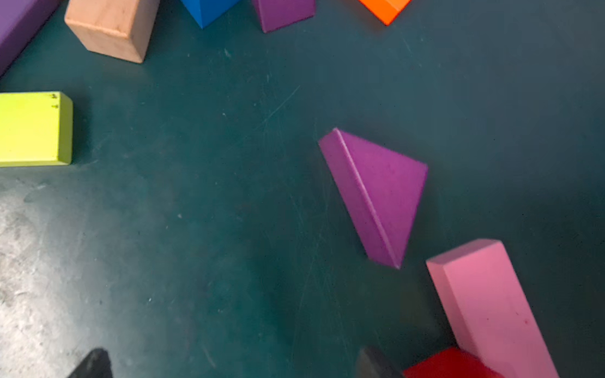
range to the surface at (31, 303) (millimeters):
148
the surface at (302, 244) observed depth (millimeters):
179
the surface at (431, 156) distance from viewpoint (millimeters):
197
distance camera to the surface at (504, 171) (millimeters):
204
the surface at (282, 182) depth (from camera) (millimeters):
179
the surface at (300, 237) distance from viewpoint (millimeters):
179
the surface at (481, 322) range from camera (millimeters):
178
